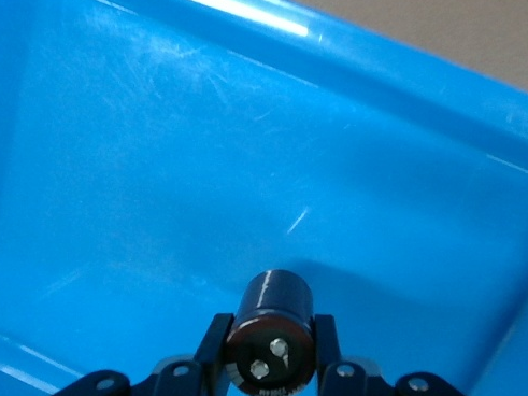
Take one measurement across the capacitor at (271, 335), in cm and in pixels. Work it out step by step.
Real size ≈ 2.8 cm
Edge pixels: (228, 335), (313, 335)
Size in the image = 313 - 228 = 85 px
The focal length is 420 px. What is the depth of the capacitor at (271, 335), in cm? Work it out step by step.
Distance = focal length × real size / size in the image = 420 × 2.8 / 85 = 13.8 cm
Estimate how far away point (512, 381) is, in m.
0.188
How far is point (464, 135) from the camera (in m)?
0.168
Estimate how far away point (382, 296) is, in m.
0.201
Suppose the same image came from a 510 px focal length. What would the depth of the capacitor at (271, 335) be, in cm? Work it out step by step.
Distance = focal length × real size / size in the image = 510 × 2.8 / 85 = 16.8 cm
